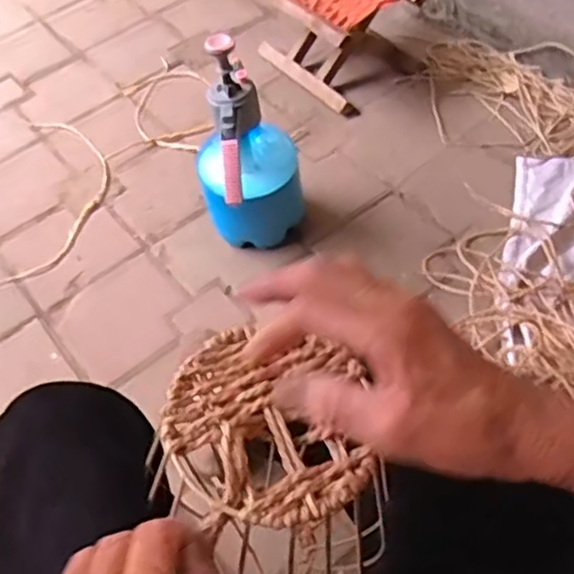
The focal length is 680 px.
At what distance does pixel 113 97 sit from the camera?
4.842 feet

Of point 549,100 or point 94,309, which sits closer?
point 94,309

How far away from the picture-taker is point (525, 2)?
1.317m

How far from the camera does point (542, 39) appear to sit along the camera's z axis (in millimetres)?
1351

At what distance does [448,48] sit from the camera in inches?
58.48

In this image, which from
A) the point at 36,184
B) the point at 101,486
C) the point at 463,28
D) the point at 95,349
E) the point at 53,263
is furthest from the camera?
the point at 463,28

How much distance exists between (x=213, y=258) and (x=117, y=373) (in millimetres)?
256

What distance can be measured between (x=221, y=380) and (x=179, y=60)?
1.307 meters

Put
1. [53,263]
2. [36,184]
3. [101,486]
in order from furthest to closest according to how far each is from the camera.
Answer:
[36,184]
[53,263]
[101,486]

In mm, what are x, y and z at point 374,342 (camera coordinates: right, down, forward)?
(38, 24, 292)

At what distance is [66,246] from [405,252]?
1.942 ft

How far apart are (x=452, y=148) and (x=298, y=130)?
0.307 metres

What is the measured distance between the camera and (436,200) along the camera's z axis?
4.012 feet

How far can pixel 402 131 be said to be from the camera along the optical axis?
4.366 feet

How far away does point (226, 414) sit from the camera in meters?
0.370

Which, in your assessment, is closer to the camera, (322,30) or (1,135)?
(322,30)

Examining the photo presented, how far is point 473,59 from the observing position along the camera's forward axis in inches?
57.44

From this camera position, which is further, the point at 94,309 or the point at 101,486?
the point at 94,309

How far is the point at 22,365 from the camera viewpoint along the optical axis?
3.482 feet

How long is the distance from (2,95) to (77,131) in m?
0.249

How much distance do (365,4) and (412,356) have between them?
1166 mm

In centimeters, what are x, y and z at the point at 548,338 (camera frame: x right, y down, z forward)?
(37.0, 7.2, 96.2)

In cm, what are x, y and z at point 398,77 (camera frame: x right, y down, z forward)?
(23.3, -43.8, 140.8)
